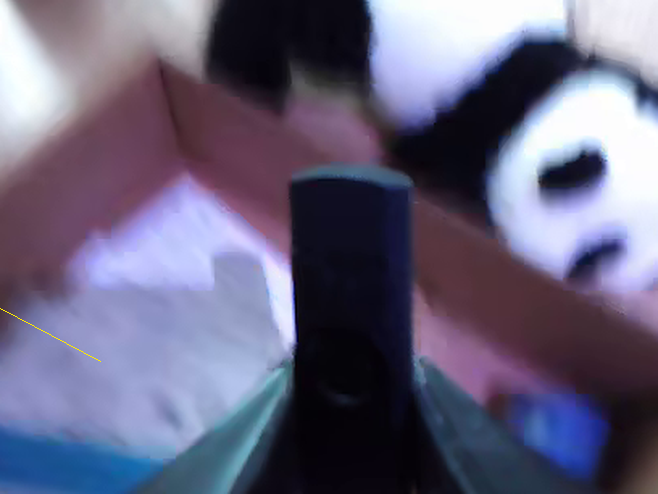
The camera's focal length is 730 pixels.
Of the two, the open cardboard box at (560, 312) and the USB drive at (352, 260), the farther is the open cardboard box.
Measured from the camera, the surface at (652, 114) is 24 centimetres away.
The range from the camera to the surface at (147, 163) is 27 centimetres.
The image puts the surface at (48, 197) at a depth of 23 centimetres.
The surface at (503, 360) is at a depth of 25 centimetres.
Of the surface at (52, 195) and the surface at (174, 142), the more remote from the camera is the surface at (174, 142).
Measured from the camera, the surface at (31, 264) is 24 centimetres away.
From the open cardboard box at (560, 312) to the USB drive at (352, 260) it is 13 centimetres.
